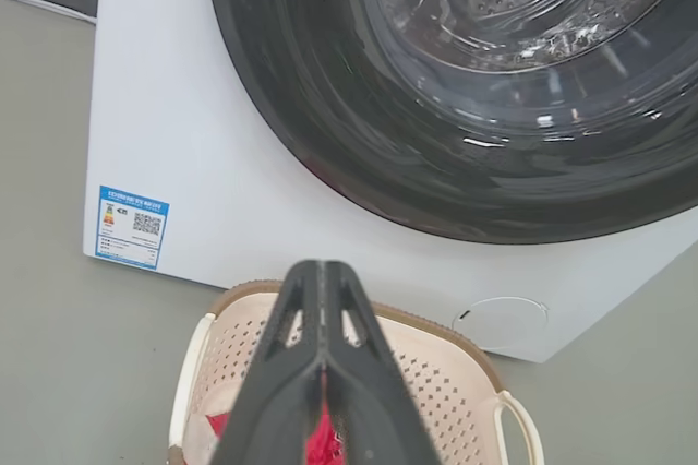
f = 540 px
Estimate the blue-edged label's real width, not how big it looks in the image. 7 centimeters
